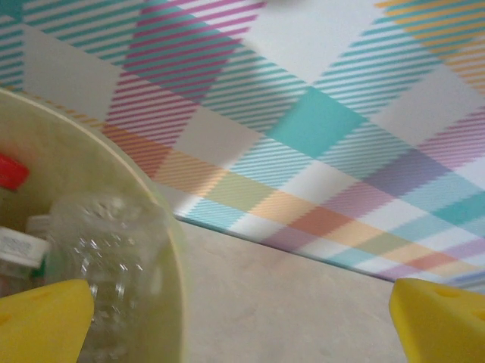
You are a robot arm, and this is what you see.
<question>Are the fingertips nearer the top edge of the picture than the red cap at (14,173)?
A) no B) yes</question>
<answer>A)</answer>
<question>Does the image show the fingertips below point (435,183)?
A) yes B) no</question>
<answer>A)</answer>
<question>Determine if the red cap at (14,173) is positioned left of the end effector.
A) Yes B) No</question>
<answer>A)</answer>
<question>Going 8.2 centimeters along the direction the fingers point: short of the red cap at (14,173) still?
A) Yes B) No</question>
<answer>A)</answer>
